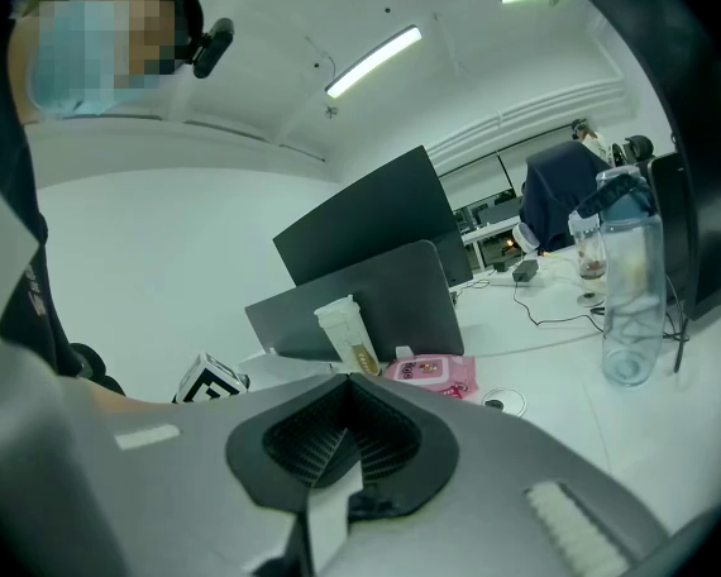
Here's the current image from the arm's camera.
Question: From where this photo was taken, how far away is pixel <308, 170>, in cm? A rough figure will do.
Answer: 281 centimetres

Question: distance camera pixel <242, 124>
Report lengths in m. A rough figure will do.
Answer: 1.91 metres

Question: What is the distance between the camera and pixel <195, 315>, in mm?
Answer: 1187 millimetres

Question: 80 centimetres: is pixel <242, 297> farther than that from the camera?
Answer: Yep

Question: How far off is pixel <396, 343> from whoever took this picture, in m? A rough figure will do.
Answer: 0.40 metres

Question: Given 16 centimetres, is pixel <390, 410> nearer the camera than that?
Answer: Yep

